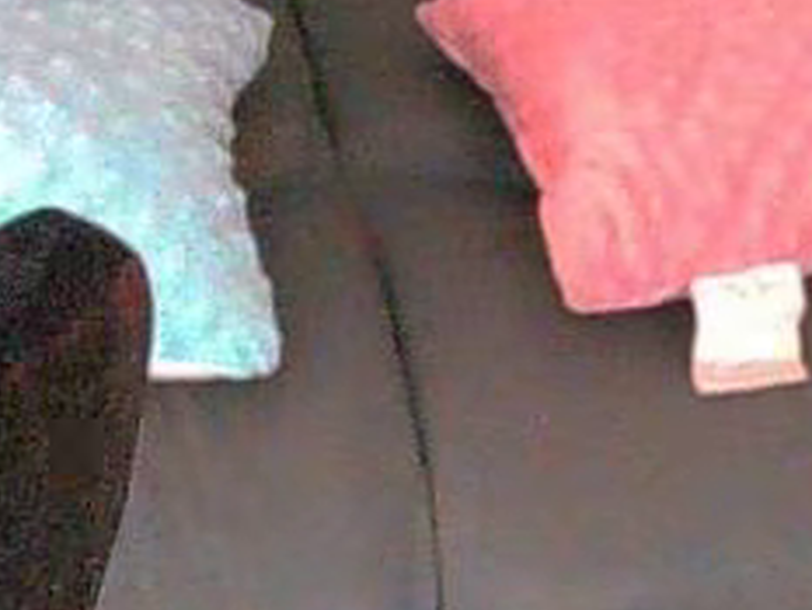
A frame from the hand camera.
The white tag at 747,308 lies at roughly 0.569 m from the camera.
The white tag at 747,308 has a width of 0.044 m.
